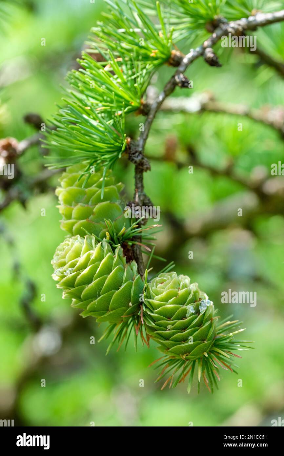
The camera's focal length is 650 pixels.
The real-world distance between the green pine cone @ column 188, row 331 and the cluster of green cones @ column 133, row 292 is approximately 22 millimetres.
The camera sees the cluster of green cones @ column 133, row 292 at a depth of 210 millimetres.
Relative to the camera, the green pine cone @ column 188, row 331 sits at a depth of 202 millimetres.
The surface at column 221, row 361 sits 214 millimetres from the camera.
